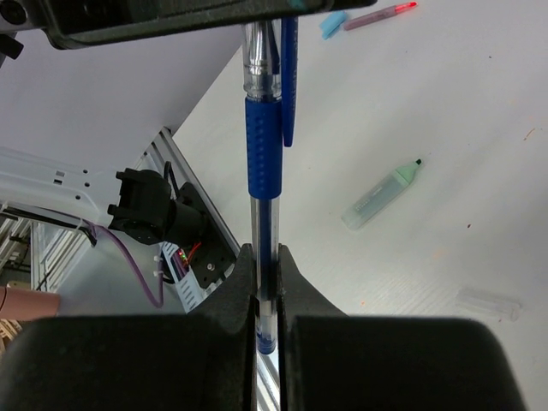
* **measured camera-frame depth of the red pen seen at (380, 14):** 44.5 cm.
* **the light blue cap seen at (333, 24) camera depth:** 49.2 cm.
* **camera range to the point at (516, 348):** 25.5 cm.
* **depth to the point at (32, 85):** 57.8 cm.
